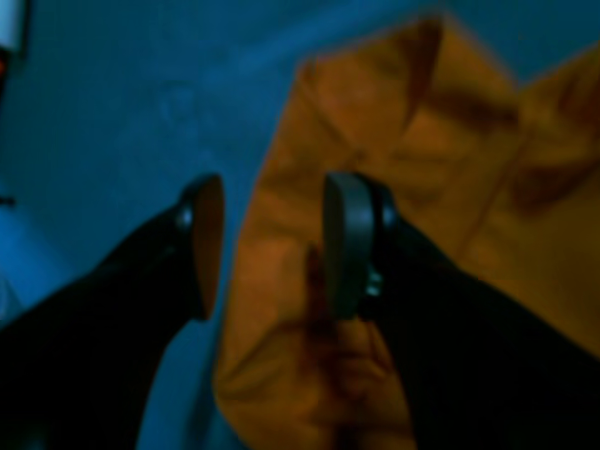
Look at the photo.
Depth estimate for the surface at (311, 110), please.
12.2 centimeters
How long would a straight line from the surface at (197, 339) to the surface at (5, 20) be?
21.6 centimeters
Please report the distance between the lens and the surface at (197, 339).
19.6 centimeters
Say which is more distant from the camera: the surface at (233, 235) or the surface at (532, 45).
the surface at (233, 235)
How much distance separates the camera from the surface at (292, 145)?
12.9 centimeters
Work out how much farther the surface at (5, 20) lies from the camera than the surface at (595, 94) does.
9.1 centimeters
